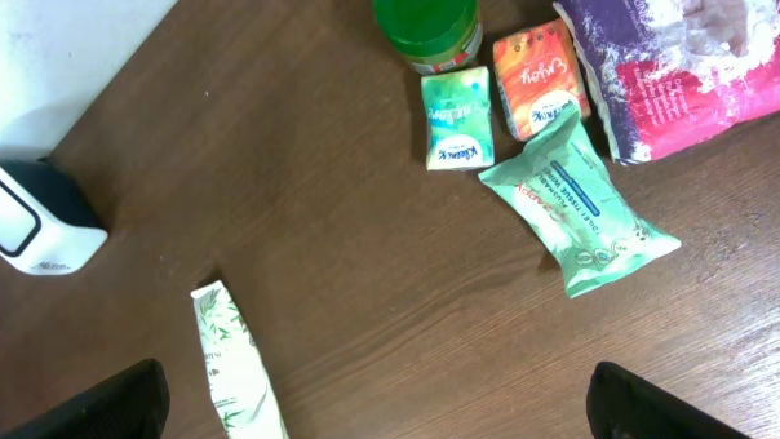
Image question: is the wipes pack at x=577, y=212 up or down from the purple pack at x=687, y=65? down
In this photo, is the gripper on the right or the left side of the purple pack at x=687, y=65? left
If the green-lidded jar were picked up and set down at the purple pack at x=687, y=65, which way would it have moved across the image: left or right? right
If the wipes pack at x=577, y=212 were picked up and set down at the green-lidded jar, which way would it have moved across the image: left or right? left
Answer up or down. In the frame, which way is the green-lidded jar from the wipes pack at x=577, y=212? up
